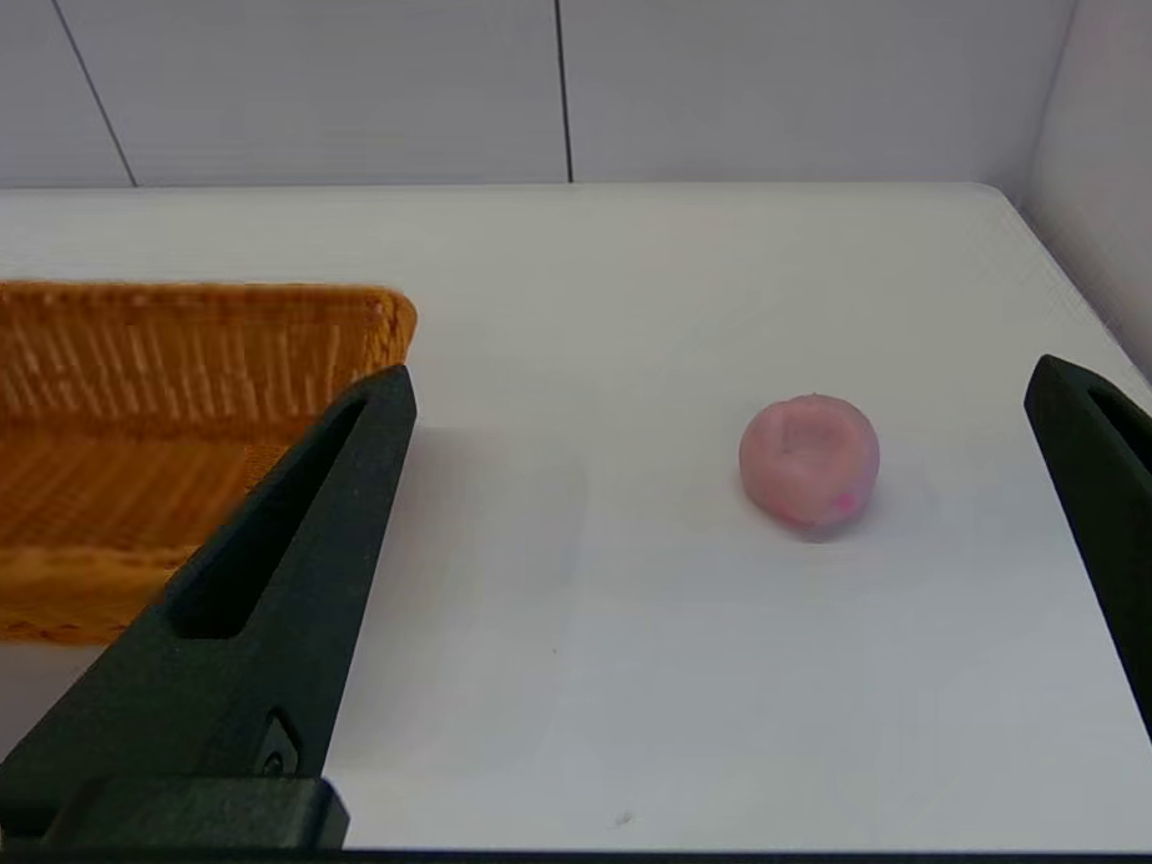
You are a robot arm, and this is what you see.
Operator: How wide should I open the fingers to get around the pale pink rounded peach at (807,450) (centimeters)? Round it. Digits only.
Robot: 6
Operator: Work out how far the pale pink rounded peach at (807,450) is from the camera's viewpoint. Answer in centimeters. Round it. Digits only.
Robot: 34
Operator: What is the depth value of the orange-brown woven wicker basket at (75,413) (centimeters)? Round it. Digits only.
Robot: 41
